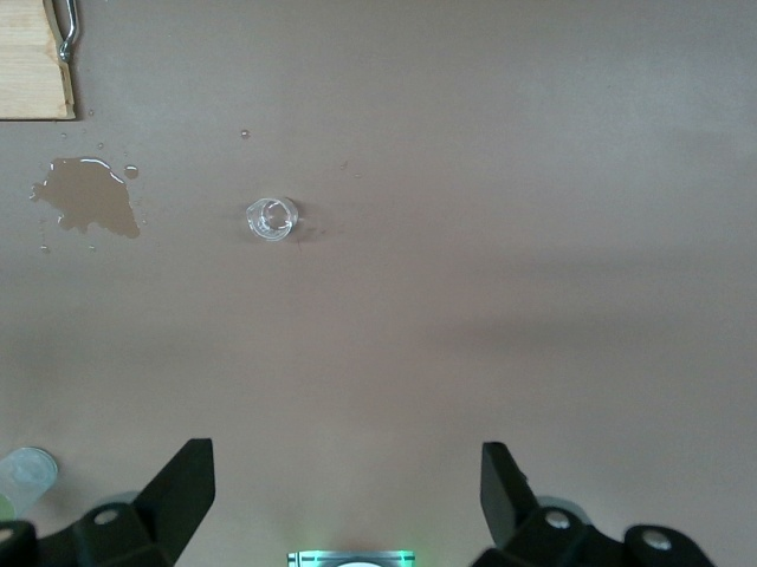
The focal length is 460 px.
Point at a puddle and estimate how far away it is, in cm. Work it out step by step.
Location: (83, 188)
Opposite edges: (33, 188), (128, 200)
Size in pixels = sqrt((128 - 33)^2 + (200 - 188)^2) = 96 px
Real size ≈ 11.5 cm
Distance from the camera = focal length * real size / size in pixels = 460 * 11.5 / 96 = 55.1 cm
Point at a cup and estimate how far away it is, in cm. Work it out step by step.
Location: (27, 469)
Opposite edges: (28, 448), (28, 508)
Size in pixels = 508 - 448 = 60 px
Real size ≈ 8.1 cm
Distance from the camera = focal length * real size / size in pixels = 460 * 8.1 / 60 = 62.1 cm
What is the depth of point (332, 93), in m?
0.535
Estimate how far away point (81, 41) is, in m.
0.514
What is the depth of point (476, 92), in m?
0.540
